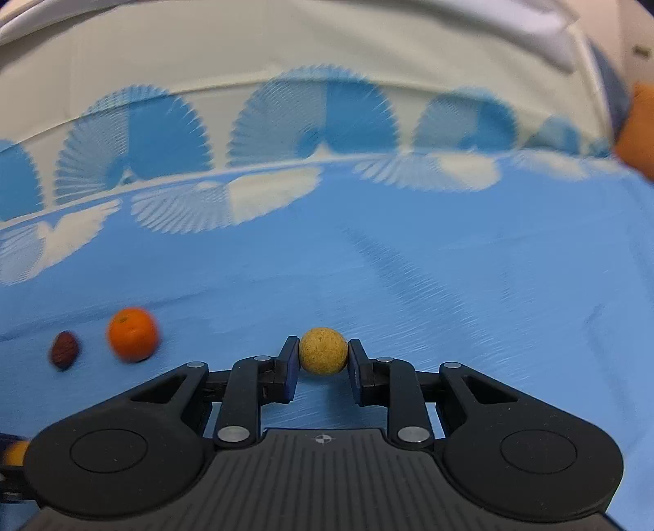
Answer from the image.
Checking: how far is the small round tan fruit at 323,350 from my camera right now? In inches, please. 5.0 in
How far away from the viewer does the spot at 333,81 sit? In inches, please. 15.8 in
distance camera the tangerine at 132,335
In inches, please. 6.4 in
